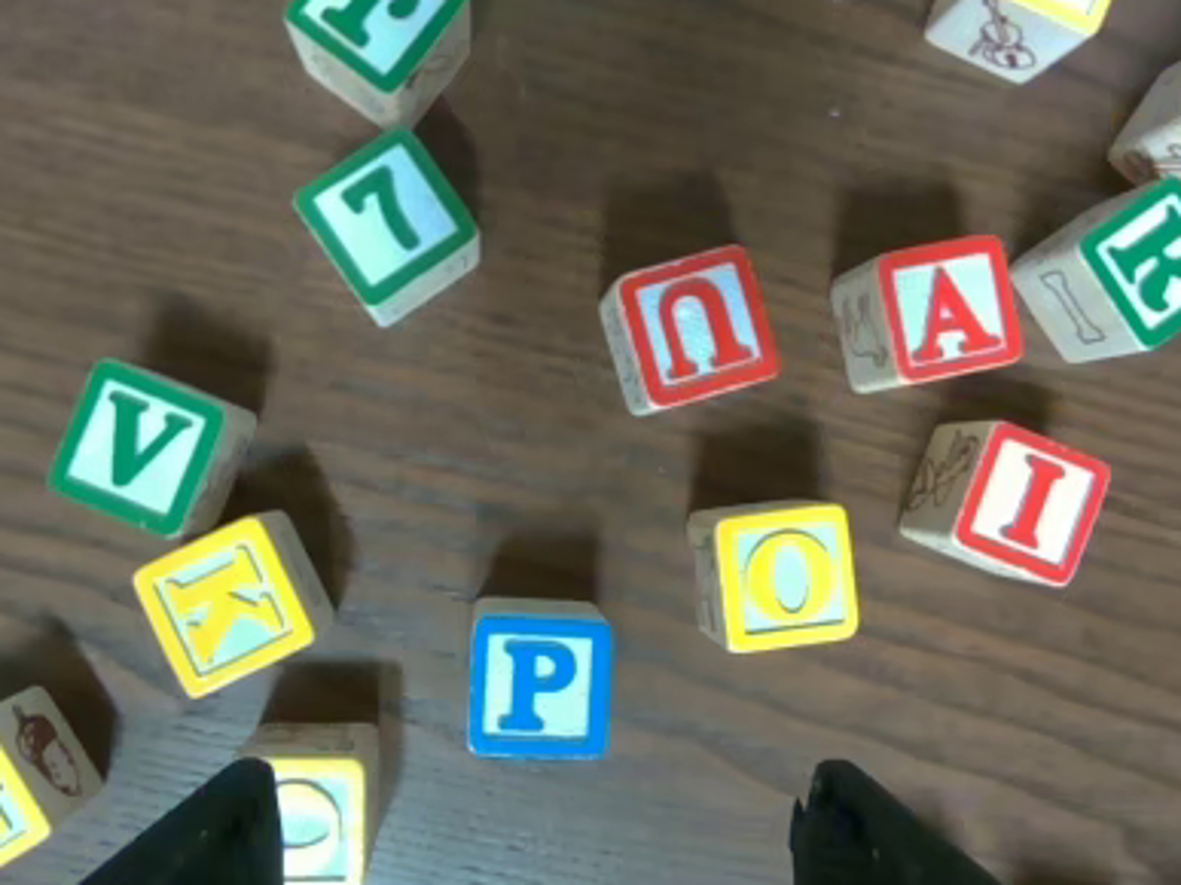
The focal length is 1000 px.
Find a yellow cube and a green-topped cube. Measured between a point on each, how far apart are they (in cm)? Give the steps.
Yellow cube: pixel (230, 593), depth ≈ 20.9 cm
Green-topped cube: pixel (392, 224), depth ≈ 21.1 cm
Offset across the image ≈ 8.5 cm
Depth offset = 21.1 - 20.9 = 0.2 cm
Distance = √(offset across the image² + depth offset²) = √(8.5² + 0.2²) = 8.5 cm
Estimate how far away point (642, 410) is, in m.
0.23
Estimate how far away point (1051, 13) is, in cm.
21.9
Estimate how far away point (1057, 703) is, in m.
0.25
